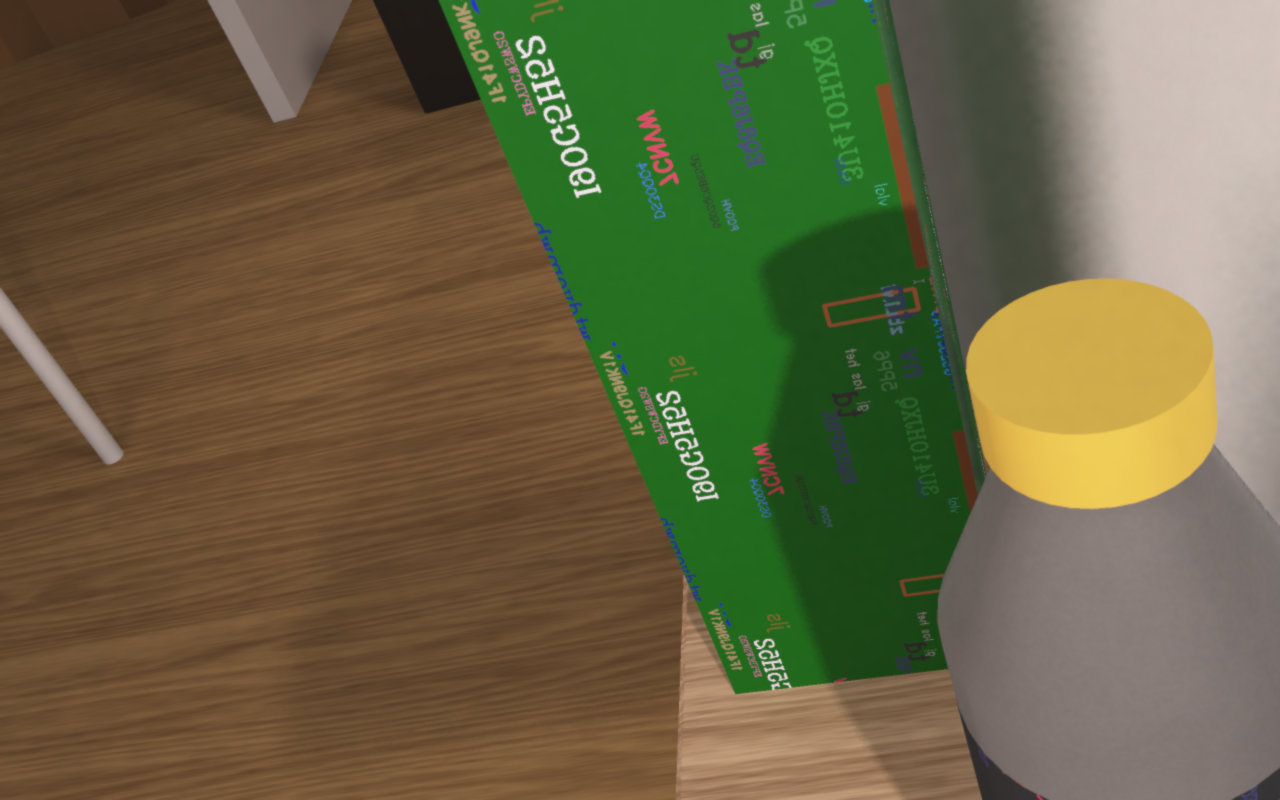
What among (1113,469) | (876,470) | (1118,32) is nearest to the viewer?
(1113,469)

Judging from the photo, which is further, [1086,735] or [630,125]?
[630,125]

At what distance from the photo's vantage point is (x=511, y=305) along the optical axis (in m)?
1.827

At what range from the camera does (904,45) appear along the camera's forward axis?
1.073 ft

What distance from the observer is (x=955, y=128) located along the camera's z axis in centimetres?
32.3

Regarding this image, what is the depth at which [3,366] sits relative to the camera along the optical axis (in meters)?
2.138

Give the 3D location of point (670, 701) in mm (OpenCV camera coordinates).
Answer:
(28, 276, 1254)

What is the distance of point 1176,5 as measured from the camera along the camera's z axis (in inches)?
8.74

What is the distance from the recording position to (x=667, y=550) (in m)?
1.399

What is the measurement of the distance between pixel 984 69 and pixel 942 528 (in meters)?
0.101

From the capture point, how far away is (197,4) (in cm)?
318.4

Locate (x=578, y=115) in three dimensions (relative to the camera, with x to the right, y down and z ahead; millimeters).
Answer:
(-11, -51, 245)

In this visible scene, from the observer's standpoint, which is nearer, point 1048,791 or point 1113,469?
point 1113,469

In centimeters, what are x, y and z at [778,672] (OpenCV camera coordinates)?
(3.5, 6.9, 34.7)

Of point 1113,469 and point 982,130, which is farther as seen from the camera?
point 982,130

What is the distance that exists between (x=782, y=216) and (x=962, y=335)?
0.143 metres

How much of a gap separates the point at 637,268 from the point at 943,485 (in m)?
0.086

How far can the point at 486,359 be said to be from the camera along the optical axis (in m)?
1.751

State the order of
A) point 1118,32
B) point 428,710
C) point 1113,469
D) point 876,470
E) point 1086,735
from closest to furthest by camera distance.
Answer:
point 1113,469 < point 1086,735 < point 1118,32 < point 876,470 < point 428,710

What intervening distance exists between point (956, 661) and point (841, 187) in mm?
92

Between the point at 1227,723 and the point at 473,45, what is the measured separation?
0.160 meters

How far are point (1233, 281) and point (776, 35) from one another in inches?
3.66

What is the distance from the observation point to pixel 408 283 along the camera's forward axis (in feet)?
6.402
